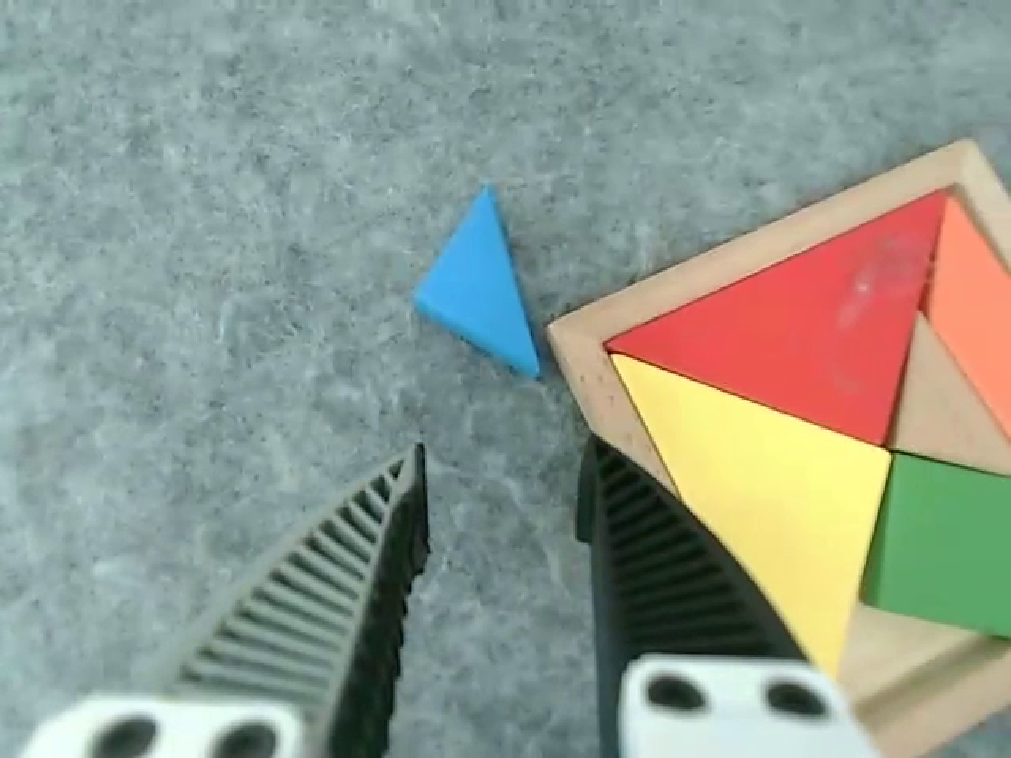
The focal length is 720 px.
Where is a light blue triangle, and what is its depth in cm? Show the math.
Location: (468, 292)
Edges: (420, 307), (516, 281)
Size in pixels = √((516 − 420)² + (307 − 281)²) = 99 px
Real size ≈ 2.2 cm
Distance = focal length × real size ÷ size in pixels = 720 × 2.2 ÷ 99 = 16.0 cm
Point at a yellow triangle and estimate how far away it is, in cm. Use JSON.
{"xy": [784, 488], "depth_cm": 15.7}
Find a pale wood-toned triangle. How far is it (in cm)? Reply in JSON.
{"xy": [942, 422], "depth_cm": 16.4}
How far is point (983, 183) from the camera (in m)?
0.178
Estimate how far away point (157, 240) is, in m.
0.160
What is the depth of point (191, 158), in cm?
16.6
